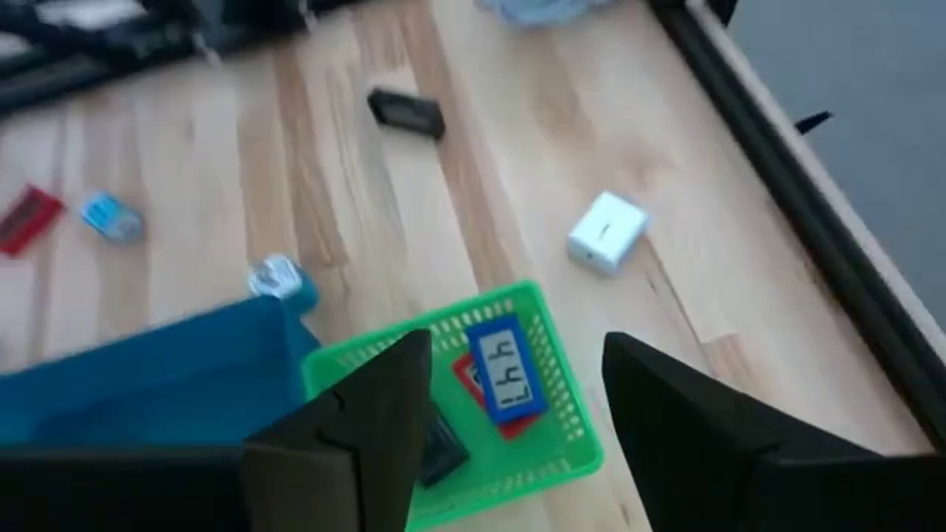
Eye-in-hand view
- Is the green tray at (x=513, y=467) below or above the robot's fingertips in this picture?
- below
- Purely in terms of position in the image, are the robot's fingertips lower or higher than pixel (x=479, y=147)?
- lower
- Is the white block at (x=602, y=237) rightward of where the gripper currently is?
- yes
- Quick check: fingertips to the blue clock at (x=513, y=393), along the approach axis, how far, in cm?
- 15.3 cm
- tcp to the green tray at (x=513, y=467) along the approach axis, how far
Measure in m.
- 0.144 m
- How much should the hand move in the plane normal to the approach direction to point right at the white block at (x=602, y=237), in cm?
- 7.6 cm right, 4.0 cm down
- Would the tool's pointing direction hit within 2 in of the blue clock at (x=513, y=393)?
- no
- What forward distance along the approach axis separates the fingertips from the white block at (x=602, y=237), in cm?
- 22.2 cm
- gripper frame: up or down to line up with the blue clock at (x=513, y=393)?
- down
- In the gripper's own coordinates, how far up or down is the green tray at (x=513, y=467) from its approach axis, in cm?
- 16.8 cm down
